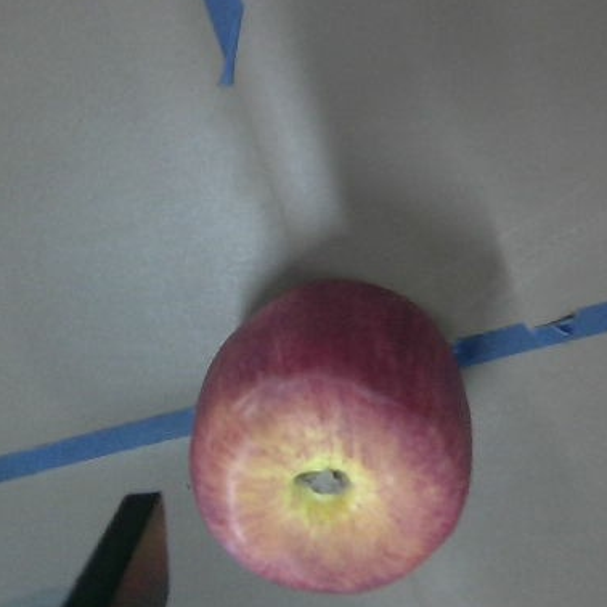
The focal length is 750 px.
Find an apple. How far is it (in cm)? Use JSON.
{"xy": [331, 445], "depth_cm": 17.6}
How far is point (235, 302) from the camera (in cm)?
23.0
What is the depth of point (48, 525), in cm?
26.7
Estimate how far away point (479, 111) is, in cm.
20.4
